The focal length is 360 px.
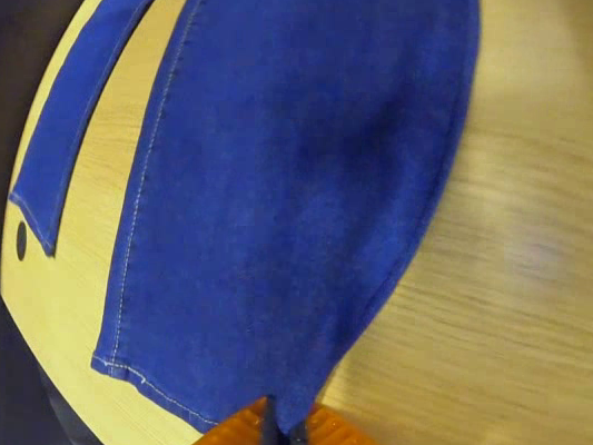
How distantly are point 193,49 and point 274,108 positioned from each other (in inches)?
3.41

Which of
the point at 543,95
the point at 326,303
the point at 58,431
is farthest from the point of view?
the point at 58,431

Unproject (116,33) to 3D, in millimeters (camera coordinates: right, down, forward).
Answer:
(-168, -206, 261)

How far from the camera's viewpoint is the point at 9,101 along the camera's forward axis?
36.8 cm

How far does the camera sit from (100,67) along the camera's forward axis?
264 millimetres

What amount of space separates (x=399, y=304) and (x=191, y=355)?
11.1cm

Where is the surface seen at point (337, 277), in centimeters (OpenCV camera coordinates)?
(1.5, 2.3, 12.8)

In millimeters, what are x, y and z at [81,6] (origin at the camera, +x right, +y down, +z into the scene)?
(-333, -397, 386)

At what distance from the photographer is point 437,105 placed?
11.3cm

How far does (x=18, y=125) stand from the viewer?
1.314 ft

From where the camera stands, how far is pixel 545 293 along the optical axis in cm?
8.9

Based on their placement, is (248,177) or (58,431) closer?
(248,177)

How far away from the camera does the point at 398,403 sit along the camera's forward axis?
11.0 cm

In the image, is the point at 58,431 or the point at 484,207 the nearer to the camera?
the point at 484,207

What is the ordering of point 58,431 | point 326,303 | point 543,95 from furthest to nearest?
point 58,431 > point 326,303 > point 543,95

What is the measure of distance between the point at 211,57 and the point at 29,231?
12.90 inches

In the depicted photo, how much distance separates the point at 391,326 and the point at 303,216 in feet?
0.190

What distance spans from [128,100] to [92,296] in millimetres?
167

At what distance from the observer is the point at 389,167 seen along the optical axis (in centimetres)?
12.2

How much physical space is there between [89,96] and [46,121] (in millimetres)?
115

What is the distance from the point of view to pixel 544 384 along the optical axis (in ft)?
0.274

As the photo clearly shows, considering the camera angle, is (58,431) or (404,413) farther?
(58,431)

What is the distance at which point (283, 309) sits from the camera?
139 mm
